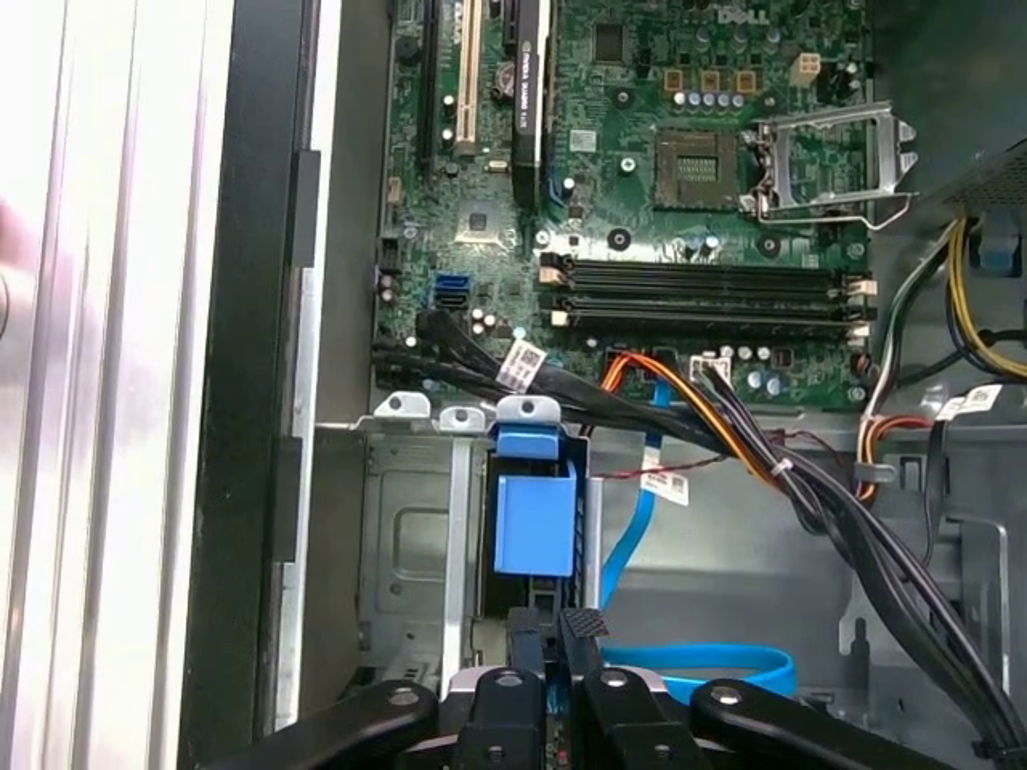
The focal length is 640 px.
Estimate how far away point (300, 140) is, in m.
0.167
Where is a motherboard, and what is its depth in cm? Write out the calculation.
Pixel: (639, 175)
Edges: (385, 175), (900, 209)
Size in the image = √((900 − 385)² + (209 − 175)²) = 516 px
Real size ≈ 25.0 cm
Depth = focal length × real size ÷ size in the image = 640 × 25.0 ÷ 516 = 31.0 cm
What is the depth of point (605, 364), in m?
0.291
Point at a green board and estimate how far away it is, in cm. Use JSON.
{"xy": [454, 220], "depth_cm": 32.1}
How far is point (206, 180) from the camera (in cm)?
34.6
